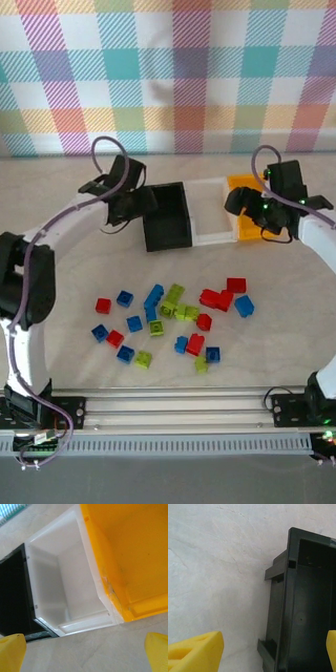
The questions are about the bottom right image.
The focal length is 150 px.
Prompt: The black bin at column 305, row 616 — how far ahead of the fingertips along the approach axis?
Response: about 10.0 centimeters

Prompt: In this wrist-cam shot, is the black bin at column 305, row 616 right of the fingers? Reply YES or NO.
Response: YES

